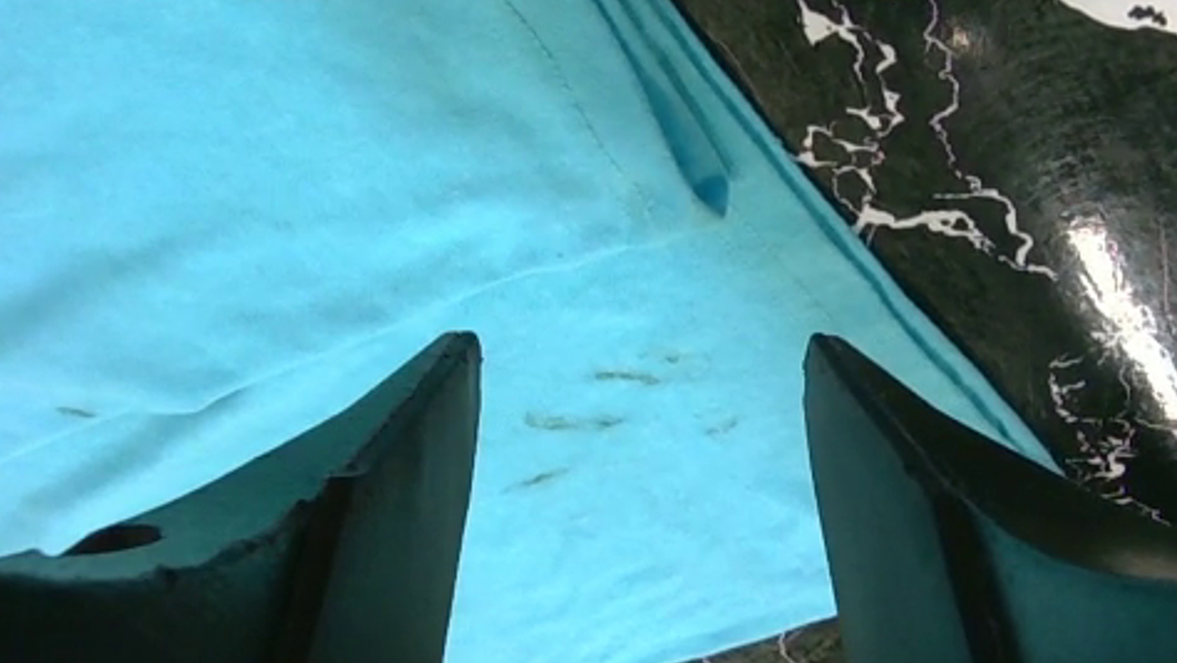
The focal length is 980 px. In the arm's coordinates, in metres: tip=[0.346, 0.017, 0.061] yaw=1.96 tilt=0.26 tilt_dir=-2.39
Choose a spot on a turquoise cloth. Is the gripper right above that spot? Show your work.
Turquoise cloth: at (261, 73)
Where the gripper would land: (665, 181)
Gap right in the picture ≈ -0.077 m
Gap up in the picture ≈ 0.021 m
Picture right, in the arm's axes = (cos(yaw), sin(yaw)) = (cos(1.96), sin(1.96)) = (-0.379, 0.925)
Picture up, in the arm's axes = (-sin(yaw), cos(yaw)) = (-0.925, -0.379)
Move = gap right × picture right + gap up × picture up = -0.077 × (-0.379, 0.925) + 0.021 × (-0.925, -0.379) = (0.010, -0.079) m
Target = tip + move = (0.346, 0.017) + (0.010, -0.079) = (0.356, -0.062) m
Length of the move = √(0.010² + (-0.079)²) = 0.080 m
Lined up (within 0.02 m)? 0.080 ≥ 0.02, so no
